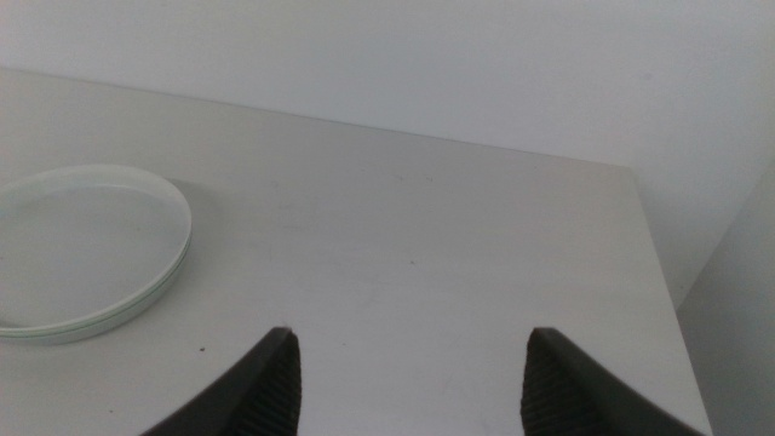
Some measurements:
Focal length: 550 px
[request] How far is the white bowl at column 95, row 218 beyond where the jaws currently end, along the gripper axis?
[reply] Still 0.338 metres.
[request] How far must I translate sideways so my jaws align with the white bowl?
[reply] Around 0.257 metres left.
